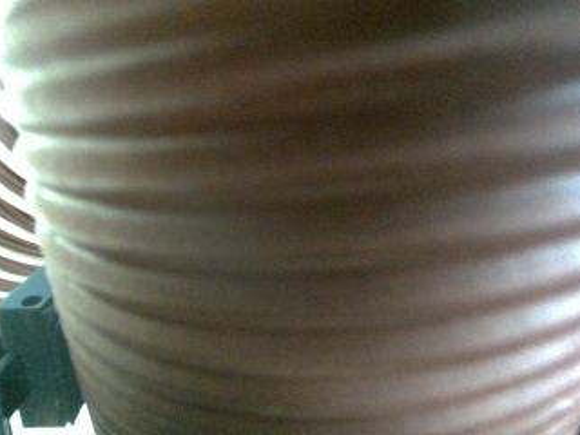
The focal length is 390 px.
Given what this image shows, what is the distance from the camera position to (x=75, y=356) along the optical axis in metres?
0.070

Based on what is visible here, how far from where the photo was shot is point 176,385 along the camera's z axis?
0.197ft

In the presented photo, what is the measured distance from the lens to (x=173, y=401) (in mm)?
61

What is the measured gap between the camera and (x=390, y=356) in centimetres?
5.6

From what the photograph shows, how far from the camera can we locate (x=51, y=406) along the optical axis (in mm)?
70

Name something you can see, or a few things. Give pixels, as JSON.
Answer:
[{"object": "brown ribbed paper cup", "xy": [321, 227]}]

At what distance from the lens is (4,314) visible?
0.218ft

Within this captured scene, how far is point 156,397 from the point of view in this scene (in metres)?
0.062

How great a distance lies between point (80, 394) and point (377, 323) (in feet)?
0.196

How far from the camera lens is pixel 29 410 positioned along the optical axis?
7.0 centimetres

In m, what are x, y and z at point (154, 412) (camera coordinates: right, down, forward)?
(-0.022, 0.032, 0.063)

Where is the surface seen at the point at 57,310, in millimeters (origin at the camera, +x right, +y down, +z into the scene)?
(-44, 17, 69)
